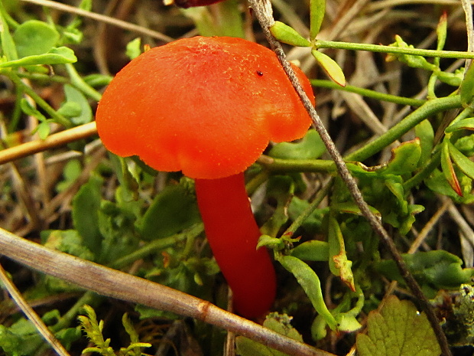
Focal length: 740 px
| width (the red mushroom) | 1 inch |
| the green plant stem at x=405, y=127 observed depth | 4 inches |
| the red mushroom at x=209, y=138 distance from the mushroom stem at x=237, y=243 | 1 inch |
